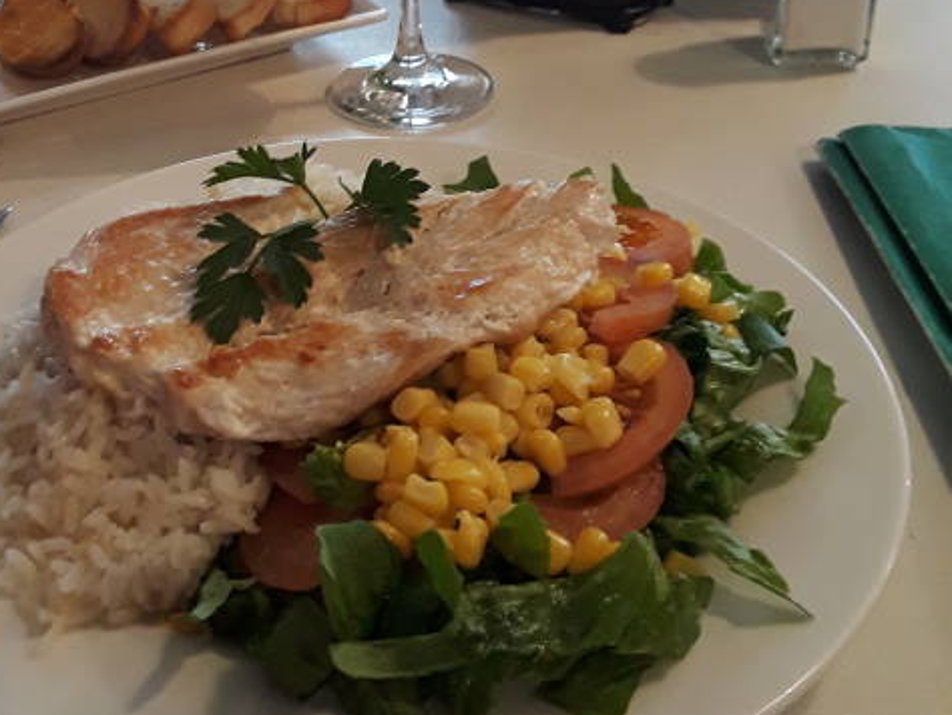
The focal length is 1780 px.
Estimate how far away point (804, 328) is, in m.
0.514
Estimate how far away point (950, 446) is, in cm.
51.3
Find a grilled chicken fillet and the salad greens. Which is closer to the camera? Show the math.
Grilled chicken fillet: pixel (340, 312), depth ≈ 50.6 cm
Salad greens: pixel (511, 593), depth ≈ 42.7 cm
Compare the depths: 42.7 < 50.6
Answer: salad greens
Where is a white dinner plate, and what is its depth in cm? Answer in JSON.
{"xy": [221, 701], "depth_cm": 41.8}
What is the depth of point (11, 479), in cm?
47.5
